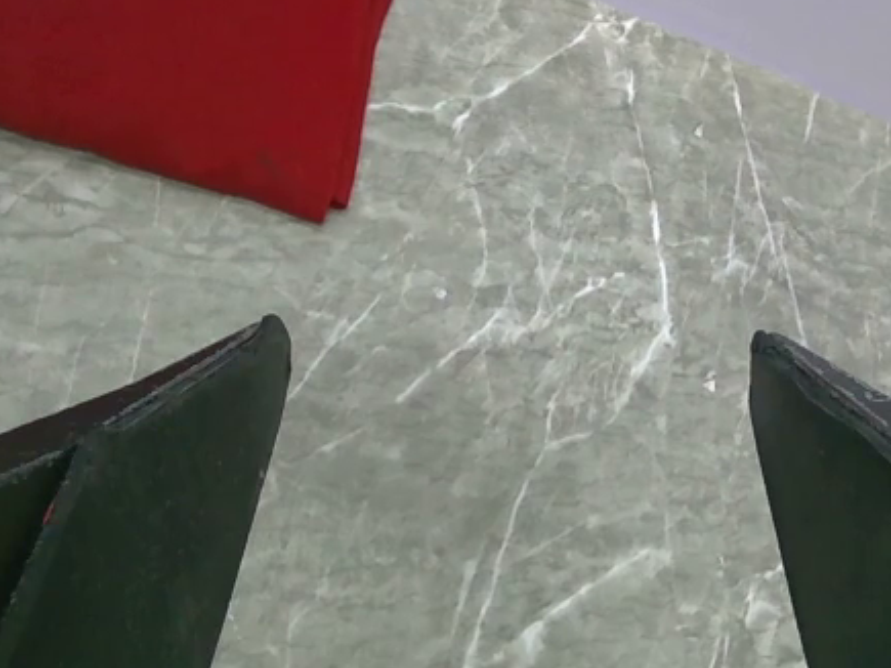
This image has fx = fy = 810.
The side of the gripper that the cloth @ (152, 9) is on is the left.
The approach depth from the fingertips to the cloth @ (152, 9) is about 274 mm.
